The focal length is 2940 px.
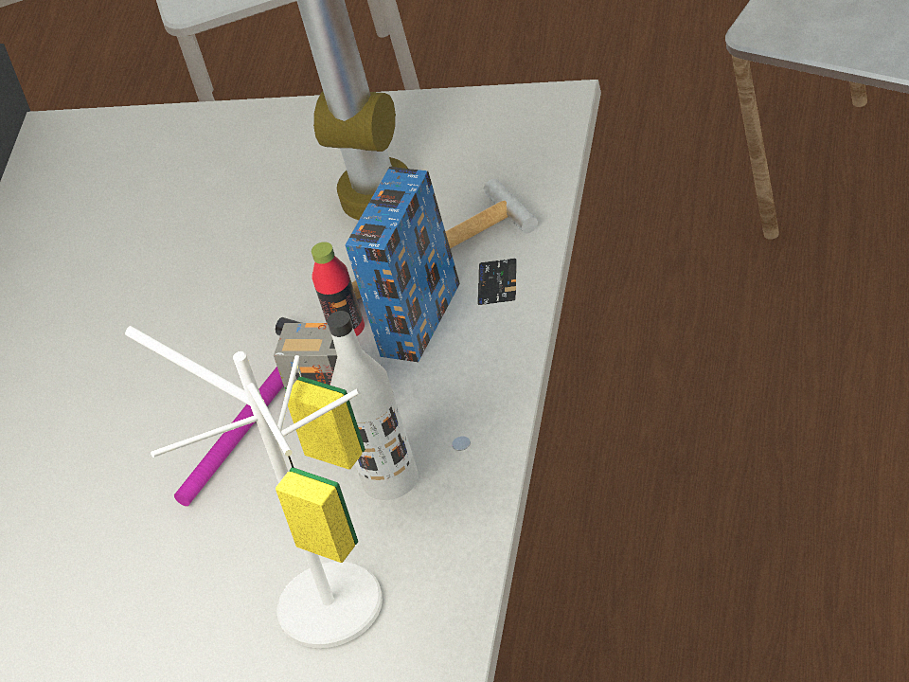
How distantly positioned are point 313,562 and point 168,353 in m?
0.353

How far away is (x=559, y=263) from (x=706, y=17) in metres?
1.813

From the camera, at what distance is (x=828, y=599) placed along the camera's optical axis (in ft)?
15.511

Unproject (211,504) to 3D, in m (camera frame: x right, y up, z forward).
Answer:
(-0.326, -0.219, 3.946)

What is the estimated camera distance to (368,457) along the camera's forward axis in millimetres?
3828

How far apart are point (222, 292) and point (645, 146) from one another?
1.555m

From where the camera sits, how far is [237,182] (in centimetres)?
441.3

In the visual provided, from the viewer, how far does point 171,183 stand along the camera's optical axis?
4.443 m

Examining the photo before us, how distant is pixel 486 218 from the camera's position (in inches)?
165.61

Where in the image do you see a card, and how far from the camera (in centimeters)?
[497, 281], 413.9 centimeters

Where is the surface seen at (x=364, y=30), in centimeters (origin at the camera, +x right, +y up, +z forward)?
(-18.5, 63.6, 603.5)

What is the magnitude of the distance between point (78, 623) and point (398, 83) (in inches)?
89.07

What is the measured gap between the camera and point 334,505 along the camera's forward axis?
3365 millimetres

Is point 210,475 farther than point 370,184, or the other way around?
point 370,184

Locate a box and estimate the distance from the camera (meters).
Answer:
[402, 263], 3.969 meters

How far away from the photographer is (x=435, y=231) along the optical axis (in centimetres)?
405.2

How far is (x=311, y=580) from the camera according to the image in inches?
149.29

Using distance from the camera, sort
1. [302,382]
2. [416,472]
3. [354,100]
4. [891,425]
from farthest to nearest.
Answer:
[891,425] → [354,100] → [416,472] → [302,382]

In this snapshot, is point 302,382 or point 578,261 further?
point 578,261
